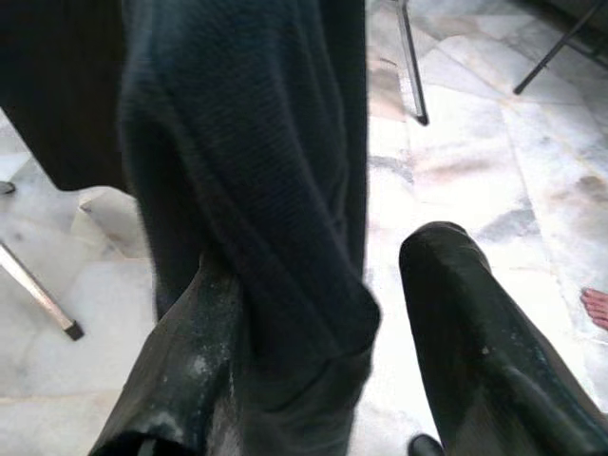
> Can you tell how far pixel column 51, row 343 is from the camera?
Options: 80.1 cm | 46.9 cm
80.1 cm
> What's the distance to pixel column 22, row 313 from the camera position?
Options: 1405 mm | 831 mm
831 mm
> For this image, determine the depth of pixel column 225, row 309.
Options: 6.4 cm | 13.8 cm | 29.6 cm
6.4 cm
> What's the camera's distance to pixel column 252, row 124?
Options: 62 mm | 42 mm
62 mm
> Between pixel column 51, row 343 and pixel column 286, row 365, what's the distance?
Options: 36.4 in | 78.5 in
36.4 in
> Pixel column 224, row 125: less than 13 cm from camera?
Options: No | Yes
Yes
